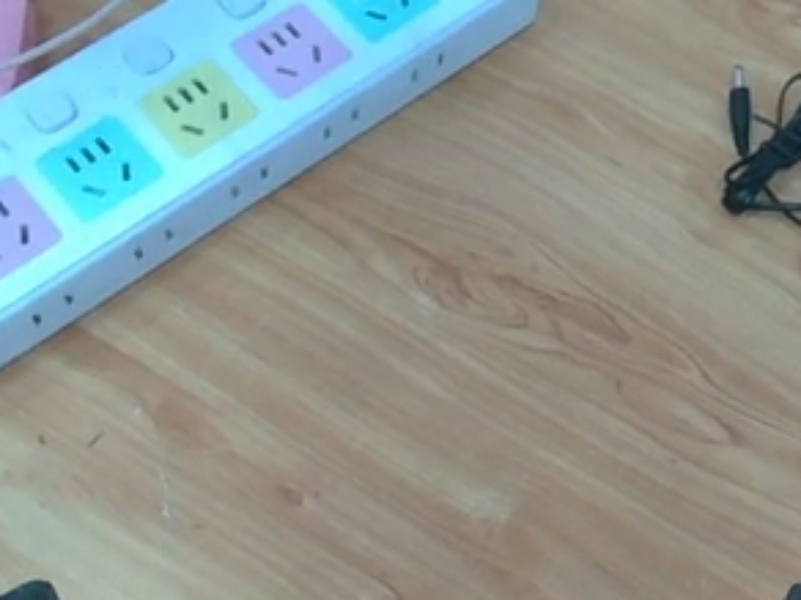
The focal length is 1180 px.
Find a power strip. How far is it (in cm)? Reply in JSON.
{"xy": [26, 212], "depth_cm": 40.7}
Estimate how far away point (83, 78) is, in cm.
42.9
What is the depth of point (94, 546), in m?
0.395
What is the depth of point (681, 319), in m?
0.438
